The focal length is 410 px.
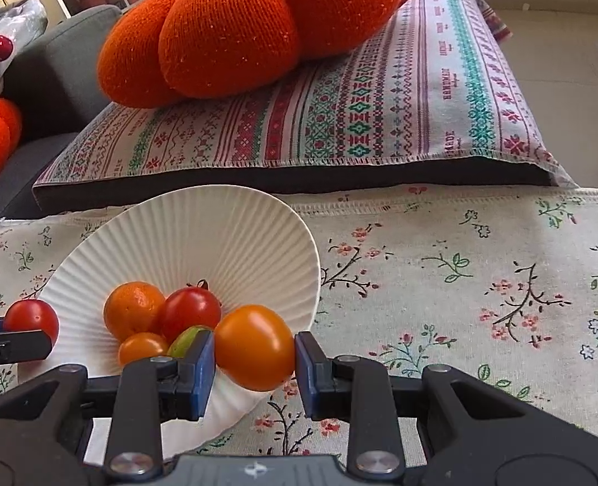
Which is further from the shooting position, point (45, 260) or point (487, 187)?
point (45, 260)

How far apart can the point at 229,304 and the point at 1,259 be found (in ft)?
1.019

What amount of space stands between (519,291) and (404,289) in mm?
73

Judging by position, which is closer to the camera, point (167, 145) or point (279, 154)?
point (279, 154)

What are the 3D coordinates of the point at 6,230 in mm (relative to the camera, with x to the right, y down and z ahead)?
(-342, -16, 403)

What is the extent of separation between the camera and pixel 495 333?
21.4 cm

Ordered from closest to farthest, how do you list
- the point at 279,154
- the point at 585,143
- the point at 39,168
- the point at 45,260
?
the point at 279,154, the point at 45,260, the point at 39,168, the point at 585,143

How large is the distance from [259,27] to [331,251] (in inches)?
6.85

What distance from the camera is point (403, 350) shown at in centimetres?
22.5

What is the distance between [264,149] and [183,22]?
0.125m

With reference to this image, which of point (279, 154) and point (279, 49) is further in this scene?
point (279, 154)

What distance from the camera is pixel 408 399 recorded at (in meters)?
0.090

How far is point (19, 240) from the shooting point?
1.275 ft

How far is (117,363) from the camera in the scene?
250 mm

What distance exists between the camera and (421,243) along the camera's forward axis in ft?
0.898

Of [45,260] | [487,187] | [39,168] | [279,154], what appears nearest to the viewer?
[487,187]

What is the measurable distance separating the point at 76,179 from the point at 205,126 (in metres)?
0.172

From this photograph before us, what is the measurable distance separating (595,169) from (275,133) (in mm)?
775

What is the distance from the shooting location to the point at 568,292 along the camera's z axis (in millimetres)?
212

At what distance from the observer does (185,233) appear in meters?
0.303

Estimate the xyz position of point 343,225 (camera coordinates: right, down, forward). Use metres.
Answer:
(0.032, -0.013, 0.302)

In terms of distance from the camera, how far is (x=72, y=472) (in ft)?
0.155

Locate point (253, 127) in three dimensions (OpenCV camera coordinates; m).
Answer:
(-0.037, -0.098, 0.341)
